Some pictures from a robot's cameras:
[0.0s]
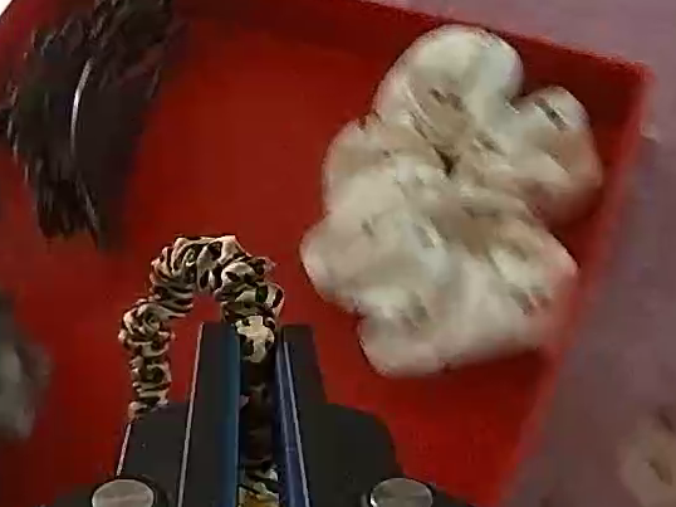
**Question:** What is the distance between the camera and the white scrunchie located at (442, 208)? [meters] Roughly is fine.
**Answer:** 0.20 metres

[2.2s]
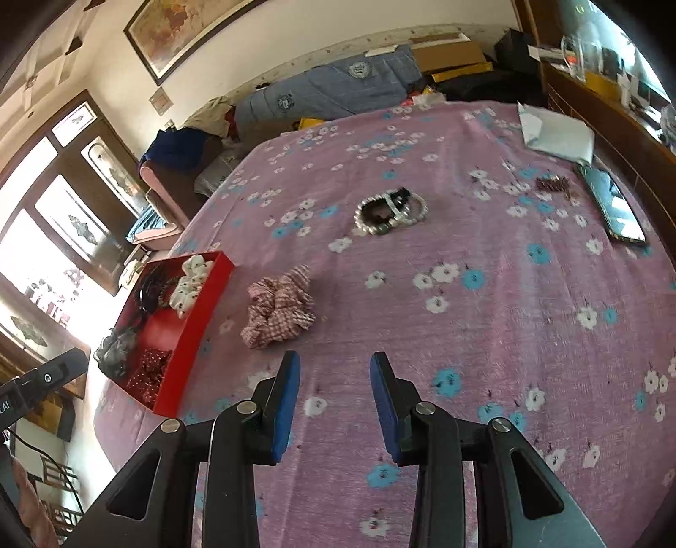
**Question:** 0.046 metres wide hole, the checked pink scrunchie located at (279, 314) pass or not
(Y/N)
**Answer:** N

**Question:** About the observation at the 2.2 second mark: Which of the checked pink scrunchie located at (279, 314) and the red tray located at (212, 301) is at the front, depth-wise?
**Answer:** the checked pink scrunchie

